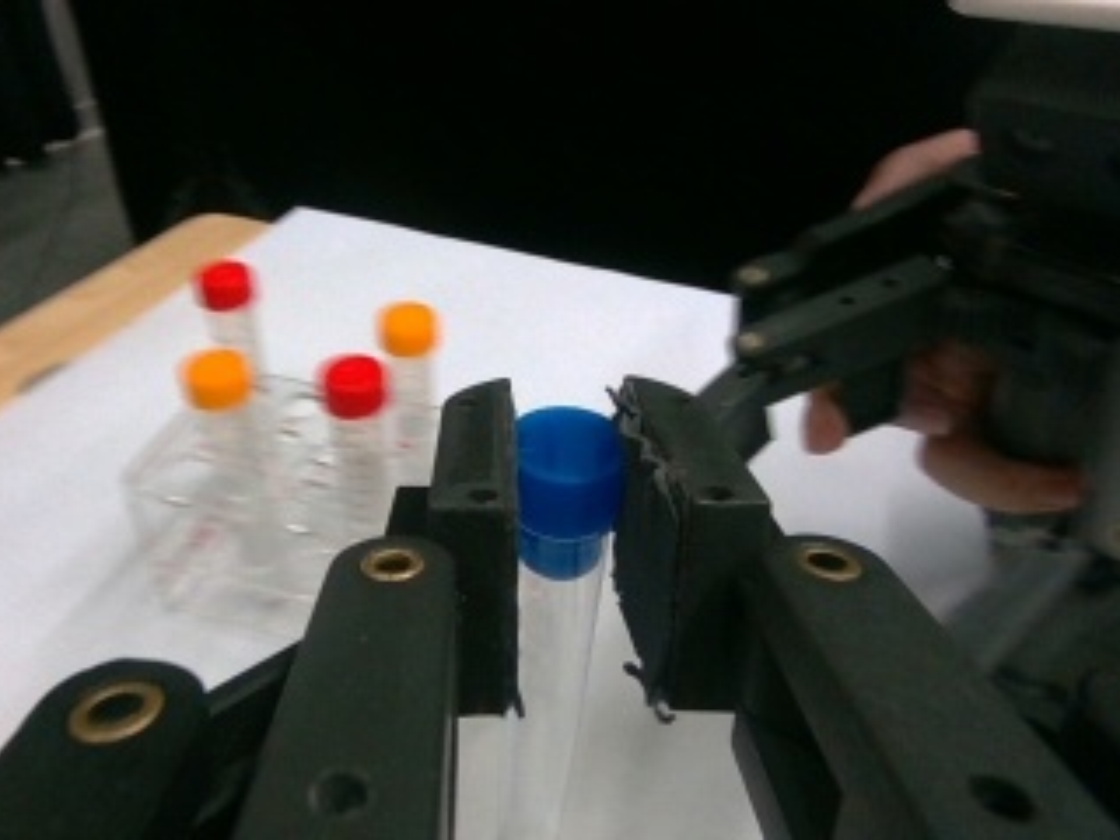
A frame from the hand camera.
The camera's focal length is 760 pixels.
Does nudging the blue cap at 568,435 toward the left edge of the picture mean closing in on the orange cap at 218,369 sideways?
Yes
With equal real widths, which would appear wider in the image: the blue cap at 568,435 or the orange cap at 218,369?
The blue cap
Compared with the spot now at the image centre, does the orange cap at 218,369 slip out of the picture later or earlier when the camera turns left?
Later
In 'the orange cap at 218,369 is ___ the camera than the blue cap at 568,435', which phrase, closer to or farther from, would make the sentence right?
Farther from
